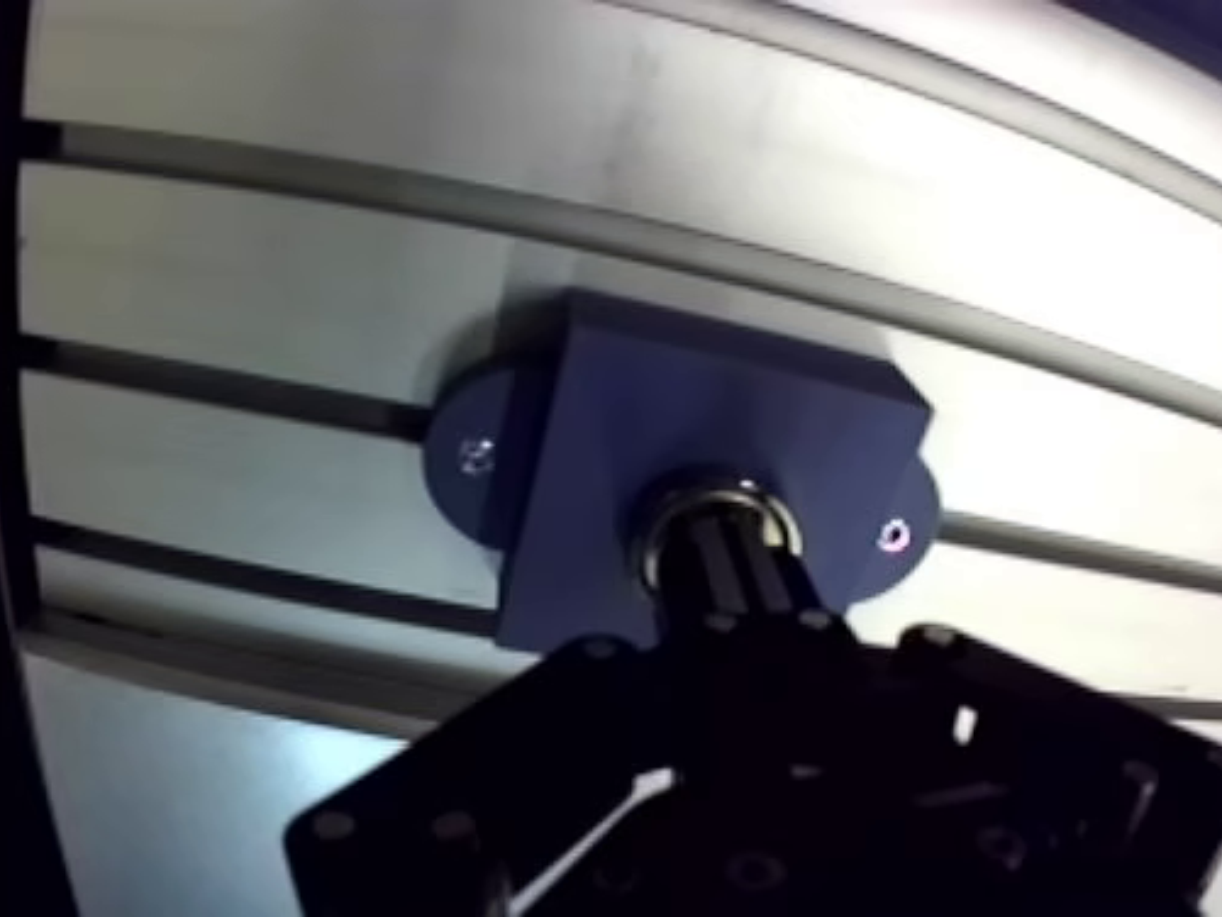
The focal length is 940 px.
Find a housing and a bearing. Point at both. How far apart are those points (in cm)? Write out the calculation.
Housing: pixel (591, 440), depth ≈ 17.8 cm
Bearing: pixel (708, 493), depth ≈ 17.8 cm
Offset in the image plane ≈ 2.5 cm
Depth offset = 17.8 − 17.8 = 0.0 cm
Total distance = √(offset in the image plane² + depth offset²) = √(2.5² + 0.0²) = 2.5 cm
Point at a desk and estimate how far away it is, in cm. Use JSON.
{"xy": [237, 254], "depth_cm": 18.4}
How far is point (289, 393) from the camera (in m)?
0.204
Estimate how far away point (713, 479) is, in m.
0.181
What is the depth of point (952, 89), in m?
0.173
